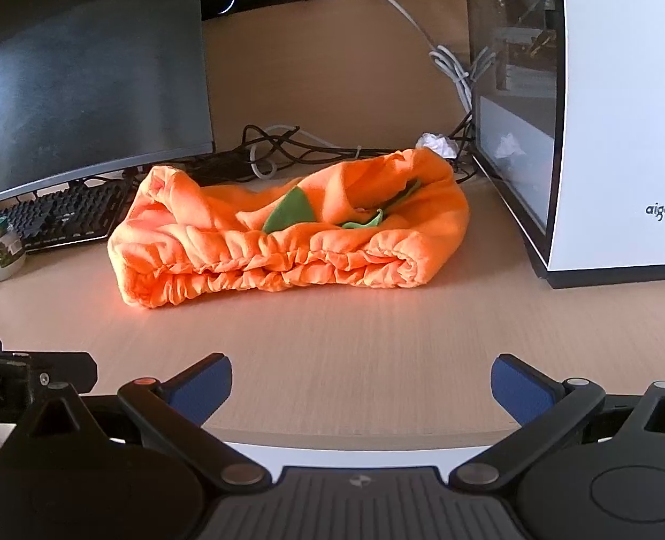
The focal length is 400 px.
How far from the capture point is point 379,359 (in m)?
0.276

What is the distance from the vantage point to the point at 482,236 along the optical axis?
1.326ft

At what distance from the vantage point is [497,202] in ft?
1.549

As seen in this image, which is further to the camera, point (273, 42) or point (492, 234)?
point (273, 42)

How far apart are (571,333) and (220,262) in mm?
296

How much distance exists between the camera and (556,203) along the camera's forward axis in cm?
27.5

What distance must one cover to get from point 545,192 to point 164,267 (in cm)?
34.1

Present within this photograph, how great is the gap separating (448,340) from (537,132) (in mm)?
198

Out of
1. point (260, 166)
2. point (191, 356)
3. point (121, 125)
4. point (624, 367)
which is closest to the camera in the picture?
point (624, 367)

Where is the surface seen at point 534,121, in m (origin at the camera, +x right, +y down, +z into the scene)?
(0.180, -0.135, 0.311)

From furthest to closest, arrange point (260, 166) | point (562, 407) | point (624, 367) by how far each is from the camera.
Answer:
point (260, 166), point (624, 367), point (562, 407)

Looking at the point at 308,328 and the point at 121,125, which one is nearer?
the point at 308,328

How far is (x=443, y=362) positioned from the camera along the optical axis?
0.264 meters

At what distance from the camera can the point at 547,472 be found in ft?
0.170

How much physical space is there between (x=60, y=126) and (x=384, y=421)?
2.085ft

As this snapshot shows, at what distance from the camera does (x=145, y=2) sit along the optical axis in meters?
0.421

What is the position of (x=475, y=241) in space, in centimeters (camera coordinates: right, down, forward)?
(14.7, -3.0, 39.8)

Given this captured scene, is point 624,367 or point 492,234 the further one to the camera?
point 492,234

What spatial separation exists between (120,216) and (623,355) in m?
0.644

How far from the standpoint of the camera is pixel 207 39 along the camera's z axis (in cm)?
59.3

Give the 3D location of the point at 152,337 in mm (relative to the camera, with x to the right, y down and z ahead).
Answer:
(-160, 59, 327)

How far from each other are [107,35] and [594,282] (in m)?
0.680

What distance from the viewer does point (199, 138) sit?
500 mm
